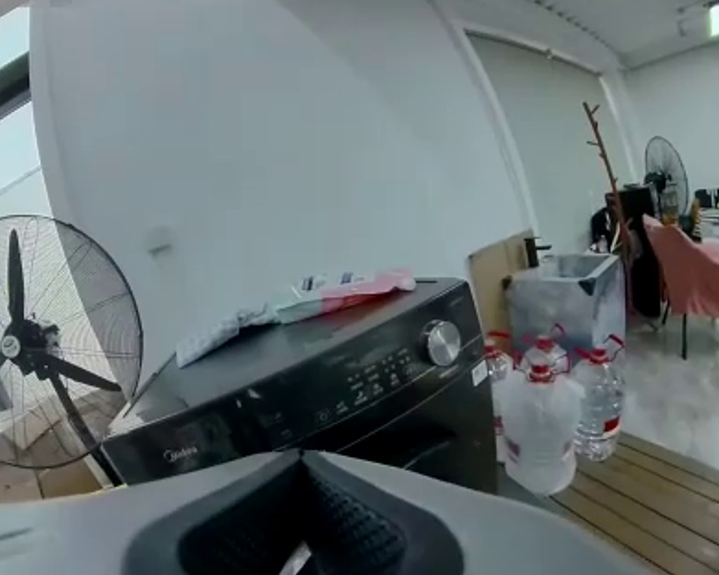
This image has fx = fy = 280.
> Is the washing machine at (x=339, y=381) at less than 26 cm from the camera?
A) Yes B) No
B)
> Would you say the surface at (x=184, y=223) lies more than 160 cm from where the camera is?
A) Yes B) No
B)
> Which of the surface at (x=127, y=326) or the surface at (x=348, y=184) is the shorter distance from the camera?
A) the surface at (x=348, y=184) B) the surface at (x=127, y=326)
B)
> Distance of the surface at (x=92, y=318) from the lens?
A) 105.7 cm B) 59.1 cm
B)
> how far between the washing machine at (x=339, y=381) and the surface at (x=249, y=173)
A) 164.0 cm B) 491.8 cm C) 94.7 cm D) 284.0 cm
C)
